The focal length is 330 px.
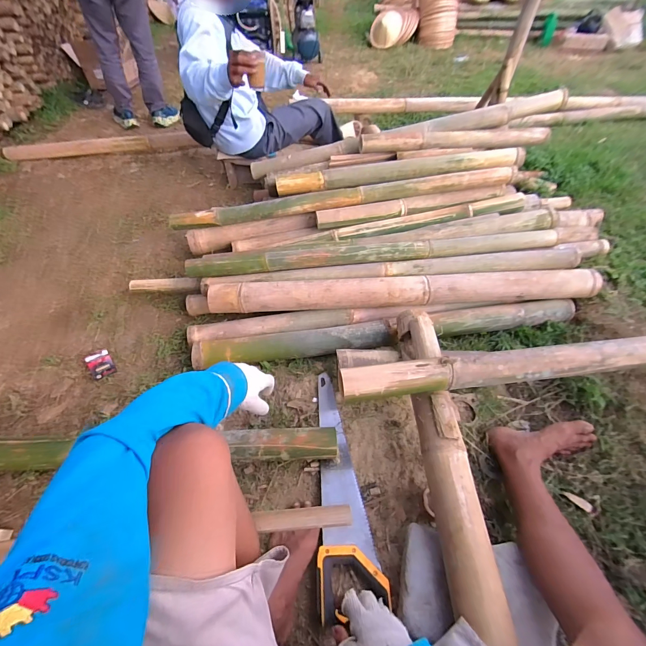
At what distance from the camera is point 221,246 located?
50.40 inches

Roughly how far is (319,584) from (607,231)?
1.763m

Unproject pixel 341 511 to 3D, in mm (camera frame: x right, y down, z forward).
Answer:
(33, 331, 578)

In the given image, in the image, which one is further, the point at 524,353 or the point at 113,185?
the point at 113,185

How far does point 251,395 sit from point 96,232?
4.521 ft

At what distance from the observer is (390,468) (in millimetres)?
800

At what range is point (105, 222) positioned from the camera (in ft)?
5.142

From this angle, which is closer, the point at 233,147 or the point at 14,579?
the point at 14,579

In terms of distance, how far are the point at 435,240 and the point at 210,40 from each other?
3.661ft

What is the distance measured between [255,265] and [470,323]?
0.704m

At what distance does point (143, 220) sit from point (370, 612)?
5.673ft

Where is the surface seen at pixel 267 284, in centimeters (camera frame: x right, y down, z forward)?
(-17.0, -11.8, 100.0)

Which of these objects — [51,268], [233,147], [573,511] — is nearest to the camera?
[573,511]

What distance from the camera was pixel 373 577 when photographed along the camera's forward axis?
646 millimetres

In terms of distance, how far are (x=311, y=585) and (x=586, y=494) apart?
64.0 centimetres

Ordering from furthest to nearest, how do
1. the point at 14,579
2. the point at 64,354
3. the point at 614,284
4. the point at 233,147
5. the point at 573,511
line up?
the point at 233,147, the point at 614,284, the point at 64,354, the point at 573,511, the point at 14,579

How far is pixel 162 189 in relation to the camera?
71.49 inches

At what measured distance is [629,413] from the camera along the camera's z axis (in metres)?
0.840

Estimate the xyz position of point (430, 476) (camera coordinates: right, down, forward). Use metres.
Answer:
(0.217, 0.311, 0.665)

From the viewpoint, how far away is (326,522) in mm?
574

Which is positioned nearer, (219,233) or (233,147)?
(219,233)

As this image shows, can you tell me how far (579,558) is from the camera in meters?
0.530

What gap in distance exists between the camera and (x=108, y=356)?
0.984 metres
